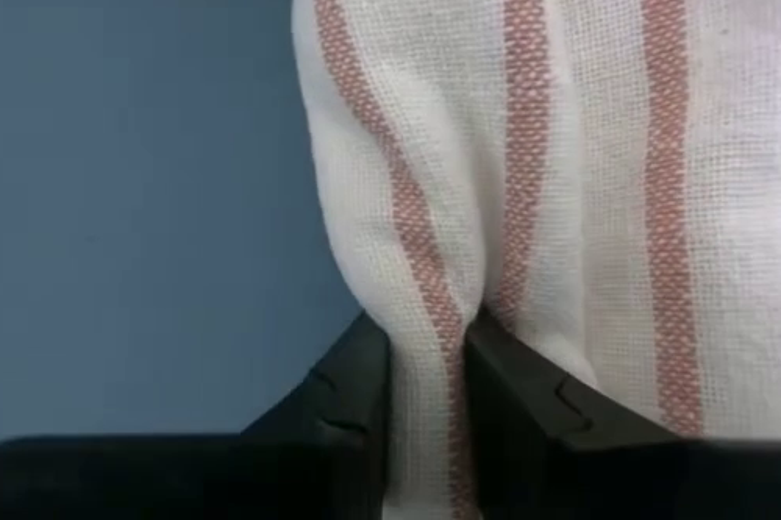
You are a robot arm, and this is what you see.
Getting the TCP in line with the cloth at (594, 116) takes 3.2 cm to the right and 4.4 cm up.
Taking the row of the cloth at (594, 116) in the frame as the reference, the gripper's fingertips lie below it.
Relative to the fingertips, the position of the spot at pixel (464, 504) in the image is lower.
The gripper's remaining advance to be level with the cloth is 0.7 cm.
